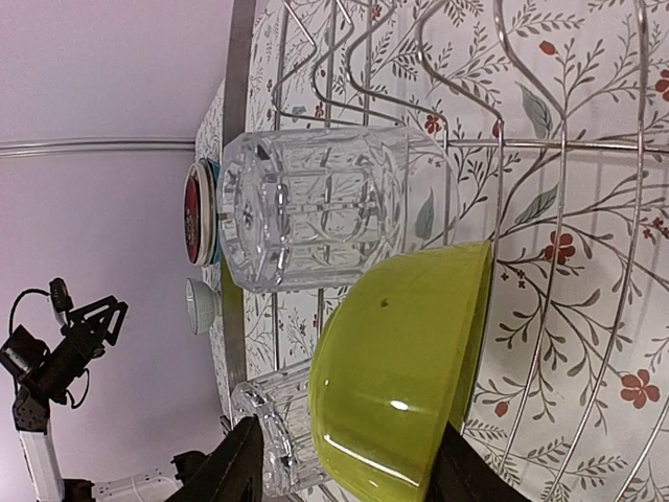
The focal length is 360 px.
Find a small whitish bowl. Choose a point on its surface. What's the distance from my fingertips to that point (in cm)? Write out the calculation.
Where the fingertips would meet: pixel (340, 431), depth ≈ 9.3 cm
Small whitish bowl: pixel (203, 302), depth ≈ 62.7 cm
Ahead = object depth - fingertip depth = 62.7 - 9.3 = 53.4 cm
Right of the fingertips ≈ -24.8 cm
Down from the fingertips ≈ 4.7 cm
Straight-line distance = sqrt(ahead^2 + right^2 + down^2) = sqrt(53.4^2 + (-24.8)^2 + 4.7^2) = 59.1 cm
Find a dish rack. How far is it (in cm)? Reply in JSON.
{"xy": [498, 145], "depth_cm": 16.5}
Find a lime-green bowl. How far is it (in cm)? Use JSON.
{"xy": [393, 366], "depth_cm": 8.8}
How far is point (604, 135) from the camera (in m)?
0.117
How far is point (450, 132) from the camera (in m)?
0.192
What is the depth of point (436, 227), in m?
0.206
